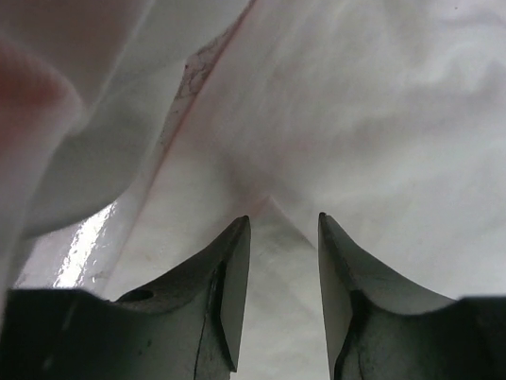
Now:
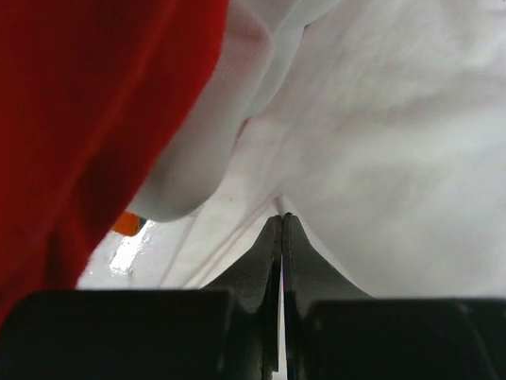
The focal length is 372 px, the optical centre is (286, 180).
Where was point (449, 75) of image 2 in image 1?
[400, 93]
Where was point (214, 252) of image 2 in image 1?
hidden
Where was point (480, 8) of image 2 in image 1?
[431, 17]
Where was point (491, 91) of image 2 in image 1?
[446, 110]
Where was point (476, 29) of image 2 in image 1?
[427, 41]
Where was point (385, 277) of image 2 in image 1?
hidden
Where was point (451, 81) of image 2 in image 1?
[403, 101]
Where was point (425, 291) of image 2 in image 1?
hidden
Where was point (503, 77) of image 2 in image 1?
[459, 94]
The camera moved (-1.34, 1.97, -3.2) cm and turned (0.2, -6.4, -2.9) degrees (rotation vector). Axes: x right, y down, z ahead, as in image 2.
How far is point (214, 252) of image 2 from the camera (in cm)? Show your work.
Same point in image 1: hidden, so can't triangulate
Depth by eye: about 19.9 cm
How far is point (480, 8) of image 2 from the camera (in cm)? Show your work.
Same point in image 1: (431, 17)
Lens distortion: small
Corrected for the turn = (431, 17) rotated by (-0.2, 6.4, 2.9) degrees = (490, 19)
Disparity in y = 19 - 8 = 11 px
Pixels from centre = 19 - 180 = -161 px
Depth = (focal length * move down - pixels from centre * move ahead) / disparity = (372 * 1.97 - (-161) * (-3.2)) / 11 = (732.84 - 515.2) / 11 = 217.64 / 11 = 19.8 cm
